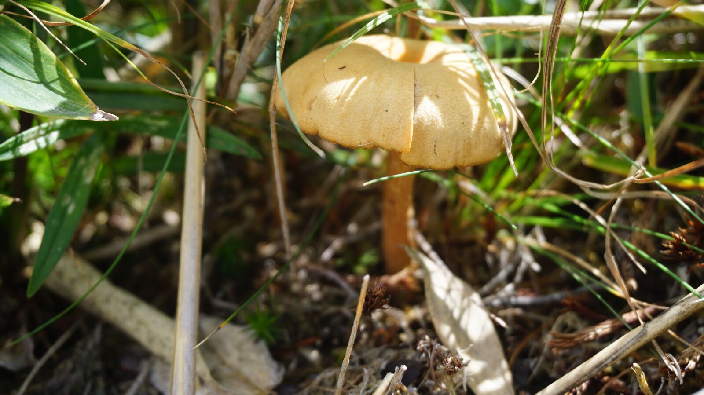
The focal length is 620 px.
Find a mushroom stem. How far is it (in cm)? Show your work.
Position in the image: (397, 215)
Edge pixels: (394, 272), (398, 153)
Size in the image = √((398 - 394)² + (272 - 153)²) = 119 px
Actual size ≈ 2.8 cm
Distance from the camera = focal length × actual size / size in the image = 620 × 2.8 / 119 = 14.6 cm
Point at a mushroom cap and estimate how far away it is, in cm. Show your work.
Position in the image: (397, 100)
Edge pixels: (281, 79), (516, 123)
Size in the image = √((516 - 281)² + (123 - 79)²) = 239 px
Actual size ≈ 4.3 cm
Distance from the camera = focal length × actual size / size in the image = 620 × 4.3 / 239 = 11.2 cm
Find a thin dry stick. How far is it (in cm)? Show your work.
Position in the image: (46, 357)
Edge pixels: (16, 394), (76, 323)
Size in the image = √((76 - 16)² + (394 - 323)²) = 93 px
Actual size ≈ 2.0 cm
Distance from the camera = focal length × actual size / size in the image = 620 × 2.0 / 93 = 13.3 cm
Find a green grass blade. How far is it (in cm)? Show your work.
Position in the image: (66, 210)
Edge pixels: (31, 295), (98, 134)
Size in the image = √((98 - 31)² + (295 - 134)²) = 174 px
Actual size ≈ 3.5 cm
Distance from the camera = focal length × actual size / size in the image = 620 × 3.5 / 174 = 12.5 cm
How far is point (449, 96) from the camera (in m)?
0.11
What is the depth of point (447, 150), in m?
0.11
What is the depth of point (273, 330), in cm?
13.5
